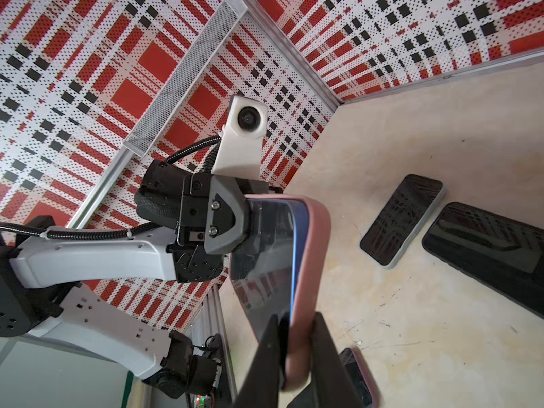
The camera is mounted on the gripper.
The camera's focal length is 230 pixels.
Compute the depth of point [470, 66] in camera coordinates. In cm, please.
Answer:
It's about 40.7 centimetres away.
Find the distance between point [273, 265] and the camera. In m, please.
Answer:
I'd say 0.105 metres.
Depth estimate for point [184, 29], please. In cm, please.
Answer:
63.8 centimetres, roughly.
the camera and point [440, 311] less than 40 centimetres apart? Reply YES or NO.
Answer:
YES
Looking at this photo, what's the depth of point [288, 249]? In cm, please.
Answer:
Looks like 8.8 centimetres.
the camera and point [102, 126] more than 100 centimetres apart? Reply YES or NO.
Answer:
NO
